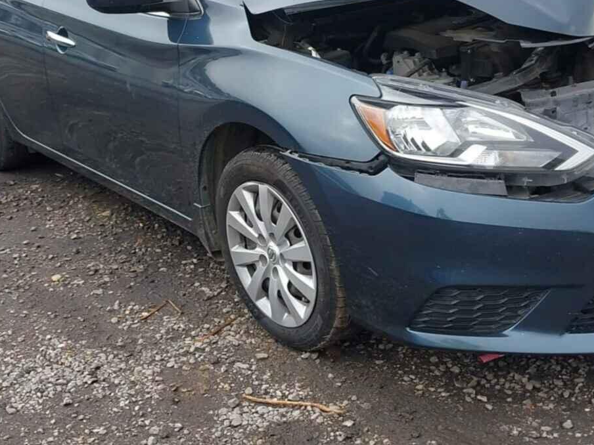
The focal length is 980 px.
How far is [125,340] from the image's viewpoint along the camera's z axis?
376cm

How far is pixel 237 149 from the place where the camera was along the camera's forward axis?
11.8ft

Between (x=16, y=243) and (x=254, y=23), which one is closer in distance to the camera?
(x=254, y=23)

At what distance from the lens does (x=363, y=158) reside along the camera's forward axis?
297 cm

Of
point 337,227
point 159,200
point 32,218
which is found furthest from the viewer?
point 32,218

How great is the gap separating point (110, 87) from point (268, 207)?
1.13 metres

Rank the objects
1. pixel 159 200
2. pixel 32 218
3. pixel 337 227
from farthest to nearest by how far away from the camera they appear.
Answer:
pixel 32 218 > pixel 159 200 > pixel 337 227

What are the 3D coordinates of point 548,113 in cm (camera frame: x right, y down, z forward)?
(84, -37, 326)

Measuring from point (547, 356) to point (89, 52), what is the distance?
2252mm

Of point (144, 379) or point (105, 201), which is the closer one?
point (144, 379)

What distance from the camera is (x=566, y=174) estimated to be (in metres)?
2.86

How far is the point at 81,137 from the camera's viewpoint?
4488 millimetres

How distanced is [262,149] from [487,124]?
31.5 inches

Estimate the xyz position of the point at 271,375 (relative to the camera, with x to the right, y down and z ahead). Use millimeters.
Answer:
(-91, 524, 3429)

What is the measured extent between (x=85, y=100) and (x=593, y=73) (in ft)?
7.07

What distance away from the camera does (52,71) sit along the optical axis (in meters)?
4.50

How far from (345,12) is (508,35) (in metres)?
0.56

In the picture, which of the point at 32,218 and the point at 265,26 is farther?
the point at 32,218

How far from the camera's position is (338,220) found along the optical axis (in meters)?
3.05

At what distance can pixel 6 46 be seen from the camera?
16.1 ft

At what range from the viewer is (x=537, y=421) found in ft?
9.96

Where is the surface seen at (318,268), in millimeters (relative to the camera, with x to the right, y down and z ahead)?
(68, 147, 3183)

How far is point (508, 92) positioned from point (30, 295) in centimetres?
221
